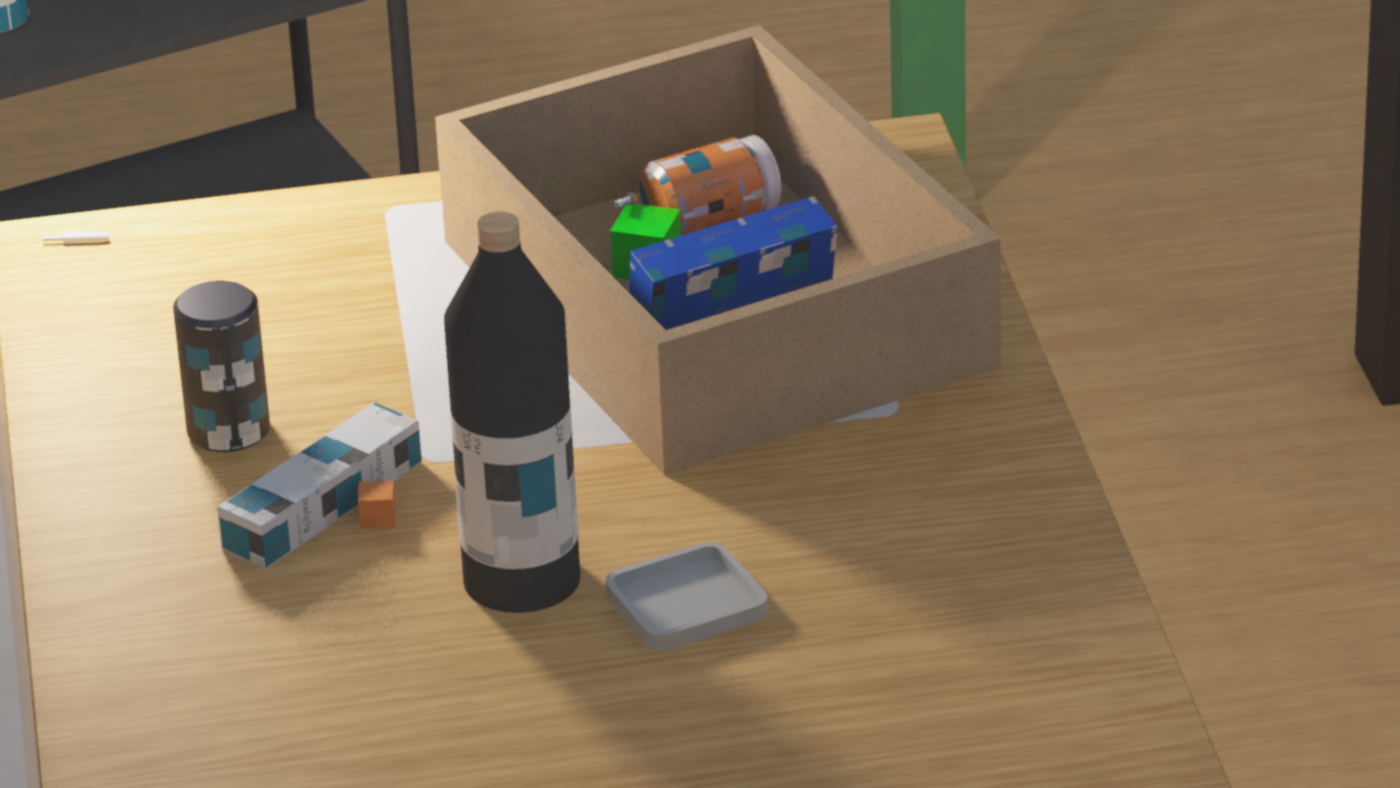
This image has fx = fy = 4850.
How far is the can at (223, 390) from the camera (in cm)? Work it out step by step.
Real span ≈ 13.5 cm
Edge pixels: (213, 280), (230, 451)
Span in pixels = sqrt((230 - 213)^2 + (451 - 280)^2) = 172 px
Depth = focal length * real span / span in pixels = 4850 * 13.5 / 172 = 380.7 cm
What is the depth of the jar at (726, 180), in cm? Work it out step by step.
Real span ≈ 11.3 cm
Edge pixels: (645, 204), (777, 166)
Span in pixels = sqrt((777 - 645)^2 + (204 - 166)^2) = 137 px
Depth = focal length * real span / span in pixels = 4850 * 11.3 / 137 = 400.0 cm
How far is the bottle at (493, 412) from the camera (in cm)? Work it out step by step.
Real span ≈ 8.8 cm
Edge pixels: (450, 416), (570, 407)
Span in pixels = sqrt((570 - 450)^2 + (416 - 407)^2) = 120 px
Depth = focal length * real span / span in pixels = 4850 * 8.8 / 120 = 355.7 cm
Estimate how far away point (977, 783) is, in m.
3.398
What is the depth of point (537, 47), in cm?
625.5
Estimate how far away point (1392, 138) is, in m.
5.301
